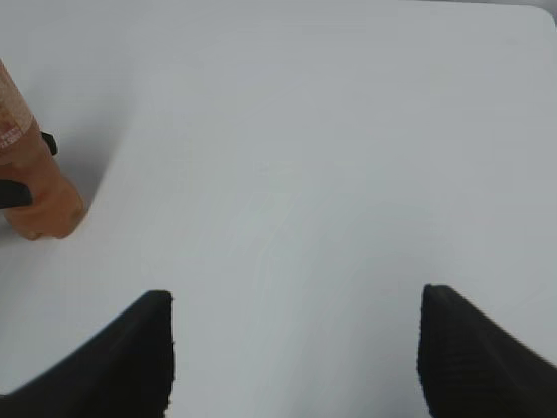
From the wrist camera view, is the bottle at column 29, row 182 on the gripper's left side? Yes.
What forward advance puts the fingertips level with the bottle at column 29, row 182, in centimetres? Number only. 28.9
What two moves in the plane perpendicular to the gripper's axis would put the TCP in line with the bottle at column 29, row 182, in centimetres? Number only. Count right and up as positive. [-21.4, -6.4]
